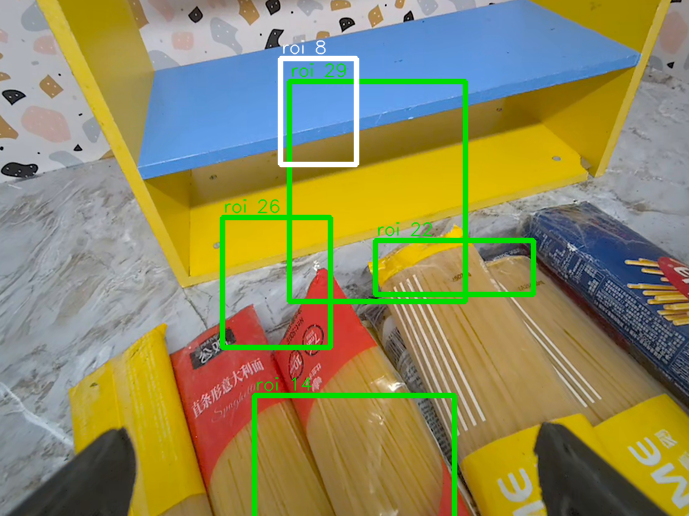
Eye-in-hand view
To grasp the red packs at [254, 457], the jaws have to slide left.
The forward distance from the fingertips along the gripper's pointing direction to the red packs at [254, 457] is 128 mm.
